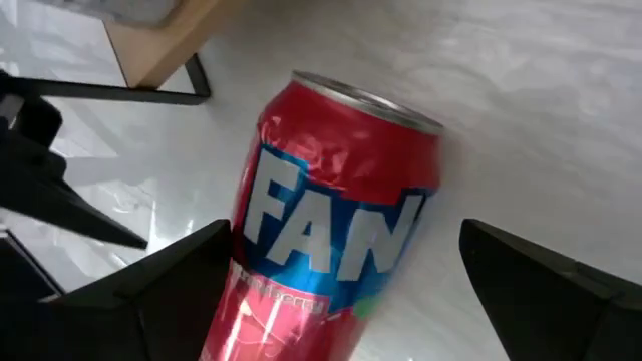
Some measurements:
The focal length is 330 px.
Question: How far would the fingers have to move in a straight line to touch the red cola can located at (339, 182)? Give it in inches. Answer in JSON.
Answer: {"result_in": 1.1}

